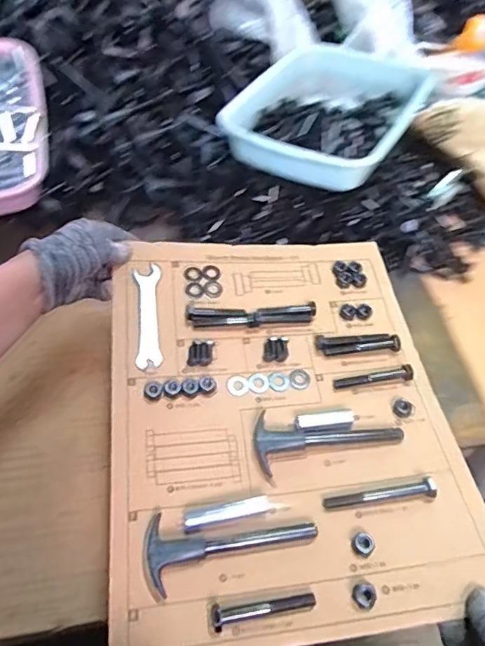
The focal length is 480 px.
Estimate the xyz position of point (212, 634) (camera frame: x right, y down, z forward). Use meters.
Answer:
(-0.022, 0.223, 0.345)

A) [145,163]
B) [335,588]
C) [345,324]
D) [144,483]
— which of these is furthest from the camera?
[145,163]

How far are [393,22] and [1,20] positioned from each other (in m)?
0.751

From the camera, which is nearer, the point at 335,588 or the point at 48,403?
the point at 335,588

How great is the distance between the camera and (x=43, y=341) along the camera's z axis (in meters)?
0.581

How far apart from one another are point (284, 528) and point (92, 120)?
2.172 ft

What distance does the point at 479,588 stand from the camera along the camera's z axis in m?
0.352

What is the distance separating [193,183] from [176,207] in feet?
0.158

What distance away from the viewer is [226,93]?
83.8 cm

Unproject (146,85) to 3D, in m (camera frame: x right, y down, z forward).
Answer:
(-0.156, -0.385, 0.783)

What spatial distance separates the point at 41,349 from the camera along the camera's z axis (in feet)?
1.879

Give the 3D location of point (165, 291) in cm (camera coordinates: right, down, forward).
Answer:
(-7.9, -3.2, 49.0)

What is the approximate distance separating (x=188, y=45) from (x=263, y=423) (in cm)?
74.5

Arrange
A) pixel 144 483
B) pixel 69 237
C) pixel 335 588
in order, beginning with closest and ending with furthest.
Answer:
pixel 335 588
pixel 144 483
pixel 69 237

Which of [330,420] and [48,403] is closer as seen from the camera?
[330,420]

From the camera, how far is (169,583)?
0.361 meters

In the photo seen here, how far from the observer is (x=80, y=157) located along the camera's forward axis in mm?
727

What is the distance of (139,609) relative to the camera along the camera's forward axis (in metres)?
0.351

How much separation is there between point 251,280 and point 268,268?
27mm

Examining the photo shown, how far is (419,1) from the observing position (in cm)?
122.9

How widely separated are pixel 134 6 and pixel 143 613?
0.952 metres

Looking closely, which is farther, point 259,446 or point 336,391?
point 336,391

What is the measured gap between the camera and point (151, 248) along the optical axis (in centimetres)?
52.1
